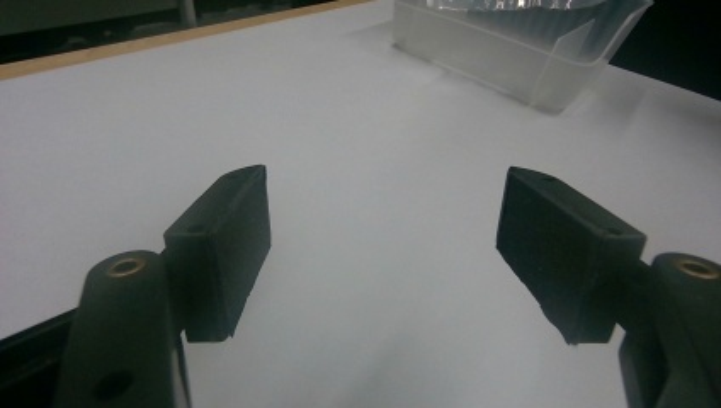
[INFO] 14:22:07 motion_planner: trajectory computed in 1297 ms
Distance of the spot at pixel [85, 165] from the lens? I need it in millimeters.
223 mm
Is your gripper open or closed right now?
It is open
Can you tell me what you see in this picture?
My dark gripper fingers are held apart over a white surface, with a translucent plastic container holding something shiny at the top right.
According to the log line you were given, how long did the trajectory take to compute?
1297 ms
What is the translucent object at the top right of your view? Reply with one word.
Container
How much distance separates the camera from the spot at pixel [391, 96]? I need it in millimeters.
346 mm
